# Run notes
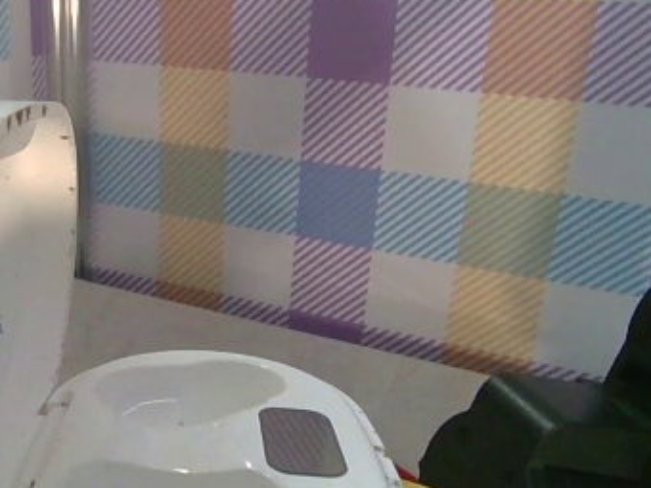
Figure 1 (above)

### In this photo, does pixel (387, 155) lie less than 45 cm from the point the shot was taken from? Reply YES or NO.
NO

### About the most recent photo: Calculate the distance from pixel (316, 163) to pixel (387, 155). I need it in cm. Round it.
8 cm

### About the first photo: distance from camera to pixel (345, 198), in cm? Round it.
83 cm

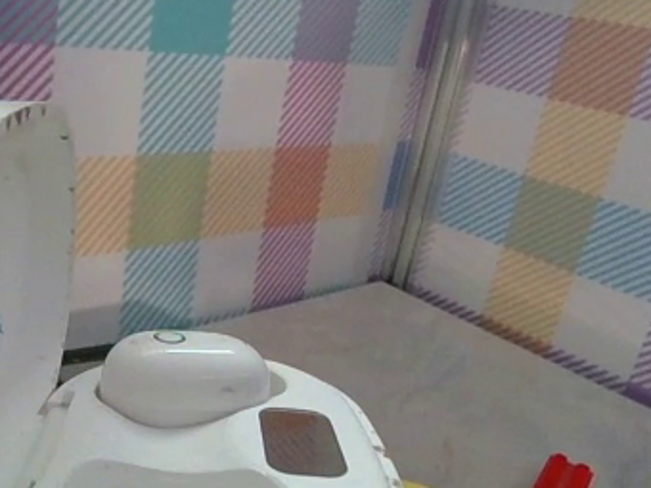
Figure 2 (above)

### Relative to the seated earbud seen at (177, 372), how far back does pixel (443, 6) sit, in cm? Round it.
82 cm

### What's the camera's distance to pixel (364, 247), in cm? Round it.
96 cm

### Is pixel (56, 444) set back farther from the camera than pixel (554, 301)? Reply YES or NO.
NO

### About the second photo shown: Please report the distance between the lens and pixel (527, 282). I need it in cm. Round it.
92 cm

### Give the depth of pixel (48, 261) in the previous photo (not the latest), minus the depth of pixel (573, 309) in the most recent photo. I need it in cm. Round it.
-80 cm

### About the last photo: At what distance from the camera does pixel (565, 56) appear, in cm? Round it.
86 cm

